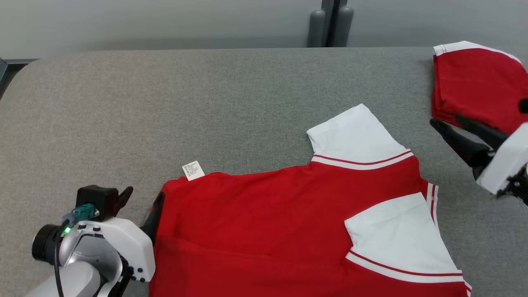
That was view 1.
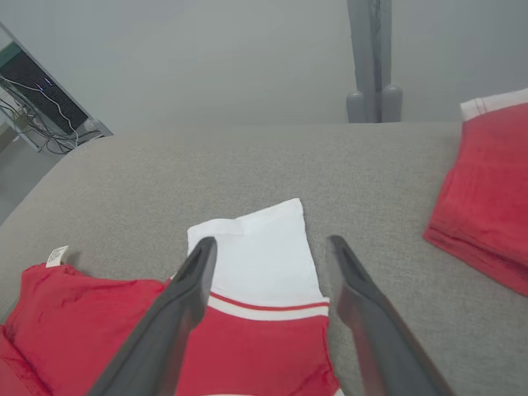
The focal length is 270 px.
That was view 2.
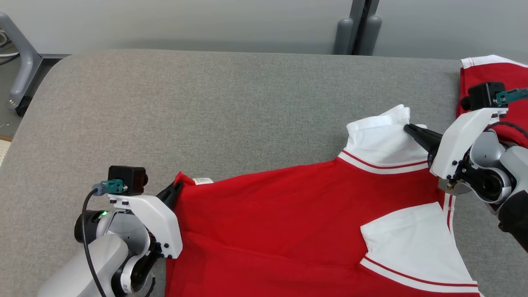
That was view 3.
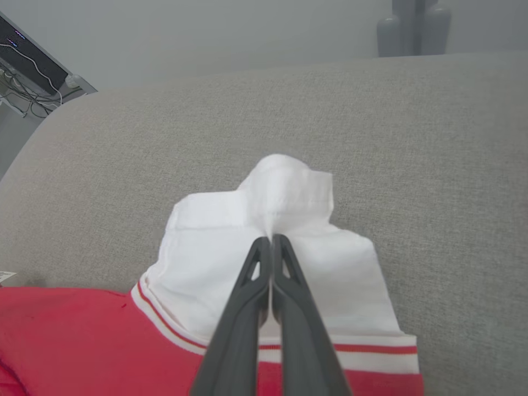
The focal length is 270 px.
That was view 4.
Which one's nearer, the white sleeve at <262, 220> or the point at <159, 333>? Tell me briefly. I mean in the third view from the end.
Pretty sure it's the point at <159, 333>.
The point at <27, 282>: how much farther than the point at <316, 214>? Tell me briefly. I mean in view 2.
About 7.6 cm further away.
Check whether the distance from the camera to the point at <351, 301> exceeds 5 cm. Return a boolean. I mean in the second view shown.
true
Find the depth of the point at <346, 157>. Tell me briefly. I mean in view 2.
It's 30.8 cm away.
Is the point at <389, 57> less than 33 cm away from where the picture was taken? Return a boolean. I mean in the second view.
false
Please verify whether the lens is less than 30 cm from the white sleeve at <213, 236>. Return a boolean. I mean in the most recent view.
true
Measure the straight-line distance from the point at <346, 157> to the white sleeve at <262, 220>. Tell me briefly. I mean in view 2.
It comes to 12.1 cm.
